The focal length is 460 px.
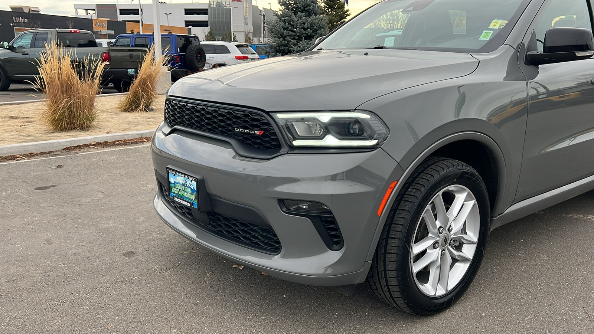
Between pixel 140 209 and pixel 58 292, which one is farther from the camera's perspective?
pixel 140 209

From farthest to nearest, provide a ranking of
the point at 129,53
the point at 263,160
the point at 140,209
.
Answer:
1. the point at 129,53
2. the point at 140,209
3. the point at 263,160

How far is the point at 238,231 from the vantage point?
7.49ft

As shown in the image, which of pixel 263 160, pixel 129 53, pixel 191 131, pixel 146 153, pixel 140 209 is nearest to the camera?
pixel 263 160

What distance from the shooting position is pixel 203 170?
2.20m

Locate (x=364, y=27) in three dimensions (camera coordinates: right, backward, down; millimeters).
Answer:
(528, -3598, -1092)

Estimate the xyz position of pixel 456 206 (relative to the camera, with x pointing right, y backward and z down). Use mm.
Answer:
(798, -2299, 200)

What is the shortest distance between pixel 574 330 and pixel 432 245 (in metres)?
0.78

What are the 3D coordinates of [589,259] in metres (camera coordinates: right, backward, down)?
(1.90, -2.98, 0.60)

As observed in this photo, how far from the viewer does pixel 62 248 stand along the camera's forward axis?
3105mm

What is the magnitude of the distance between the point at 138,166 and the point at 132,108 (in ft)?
12.8

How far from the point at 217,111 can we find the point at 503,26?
1720mm

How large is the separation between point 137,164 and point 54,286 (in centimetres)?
281

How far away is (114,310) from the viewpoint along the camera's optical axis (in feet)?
7.79

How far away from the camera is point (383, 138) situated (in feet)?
6.34

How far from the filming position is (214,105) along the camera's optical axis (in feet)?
7.50

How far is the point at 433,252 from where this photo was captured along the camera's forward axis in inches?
89.5

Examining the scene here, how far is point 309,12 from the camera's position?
1474 centimetres

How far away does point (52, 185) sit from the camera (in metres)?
4.47

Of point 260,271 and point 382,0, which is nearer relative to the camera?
point 260,271

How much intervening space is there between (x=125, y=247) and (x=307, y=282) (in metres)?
1.65

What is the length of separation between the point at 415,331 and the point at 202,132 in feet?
4.74

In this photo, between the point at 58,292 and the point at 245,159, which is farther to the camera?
the point at 58,292
